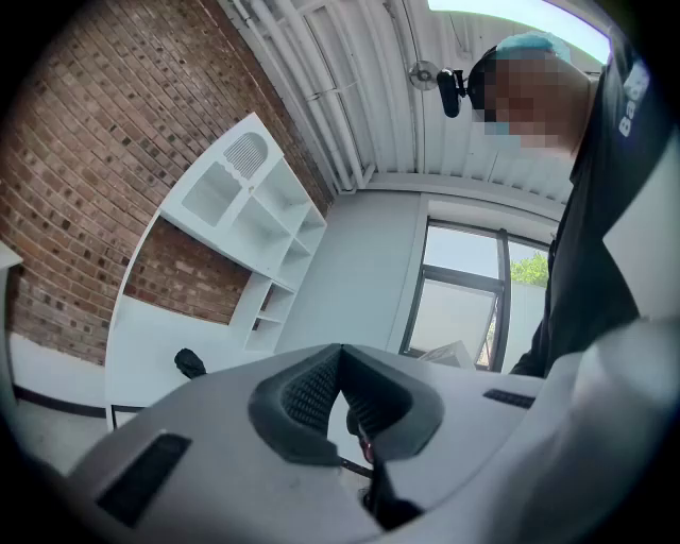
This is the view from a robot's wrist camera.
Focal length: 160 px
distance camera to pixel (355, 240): 1.667 m
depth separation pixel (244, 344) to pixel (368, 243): 0.752 m
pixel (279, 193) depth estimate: 1.171 m
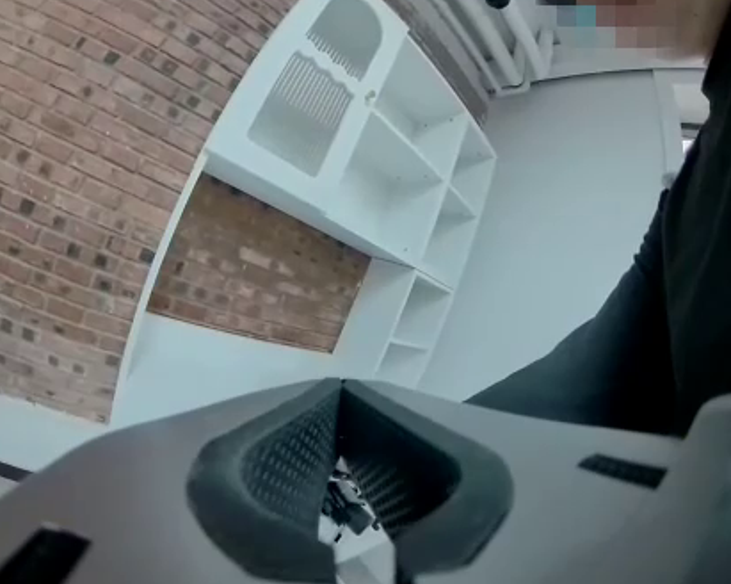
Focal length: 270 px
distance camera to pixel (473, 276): 1.356 m
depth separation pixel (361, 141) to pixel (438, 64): 0.386 m
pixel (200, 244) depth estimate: 0.709 m
